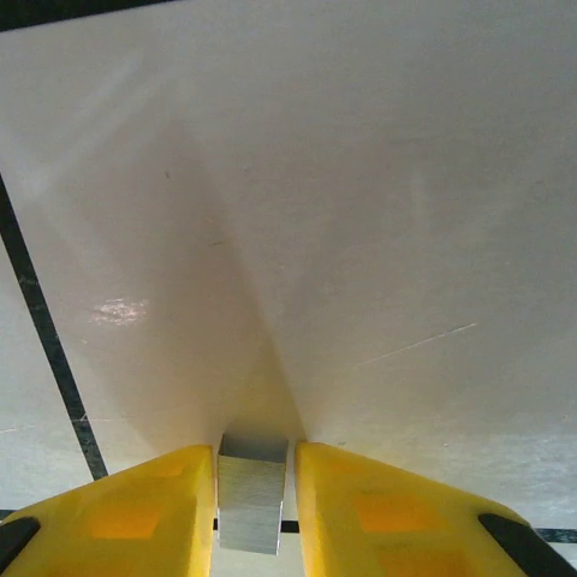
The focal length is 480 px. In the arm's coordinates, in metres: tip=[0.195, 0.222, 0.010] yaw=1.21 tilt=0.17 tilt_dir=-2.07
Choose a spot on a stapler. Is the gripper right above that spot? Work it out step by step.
Stapler: at (251, 505)
Spot straight below the gripper: (255, 468)
Error right in the picture ~ 0.000 m
Error up in the picture ~ -0.008 m
Picture right, in the arm's axes = (cos(yaw), sin(yaw)) = (cos(1.21), sin(1.21)) = (0.353, 0.936)
Picture up, in the arm's axes = (-sin(yaw), cos(yaw)) = (-0.936, 0.353)
Move = error right * picture right + error up * picture up = 0.000 * (0.353, 0.936) + (-0.008) * (-0.936, 0.353) = (0.007, -0.003) m
New position = tip + move = (0.195, 0.222) + (0.007, -0.003) = (0.202, 0.219) m
Length of the move = sqrt(0.007**2 + (-0.003)**2) = 0.008 m
Lined up (within 0.02 m)? 0.008 < 0.02, so yes
